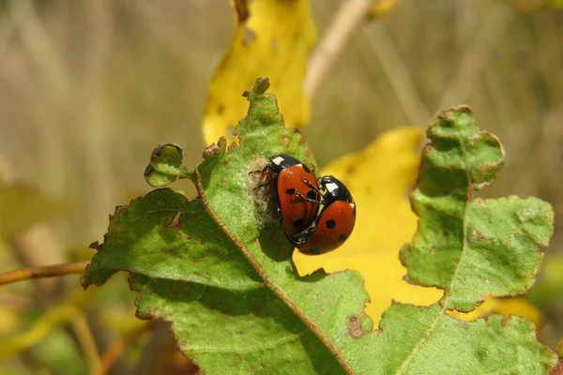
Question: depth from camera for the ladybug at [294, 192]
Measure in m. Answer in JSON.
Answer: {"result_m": 0.076}

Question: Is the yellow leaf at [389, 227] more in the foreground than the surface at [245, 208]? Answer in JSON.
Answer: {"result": false}

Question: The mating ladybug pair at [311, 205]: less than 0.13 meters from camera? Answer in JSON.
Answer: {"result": true}

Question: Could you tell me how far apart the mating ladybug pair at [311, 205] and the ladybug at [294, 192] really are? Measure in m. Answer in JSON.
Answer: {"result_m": 0.003}

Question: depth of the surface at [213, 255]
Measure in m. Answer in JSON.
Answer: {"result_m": 0.067}

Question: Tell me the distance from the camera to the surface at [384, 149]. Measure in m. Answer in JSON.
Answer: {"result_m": 0.101}

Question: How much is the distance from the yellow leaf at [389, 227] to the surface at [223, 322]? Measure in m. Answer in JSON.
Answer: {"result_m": 0.033}

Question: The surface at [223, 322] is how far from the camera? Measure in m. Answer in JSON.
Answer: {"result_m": 0.067}

